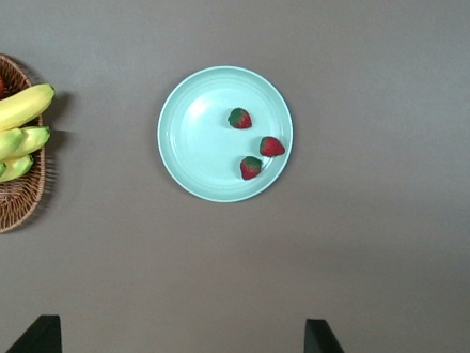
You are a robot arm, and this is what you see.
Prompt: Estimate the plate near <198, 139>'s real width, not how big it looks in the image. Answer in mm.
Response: 200

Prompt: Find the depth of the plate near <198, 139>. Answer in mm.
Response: 629

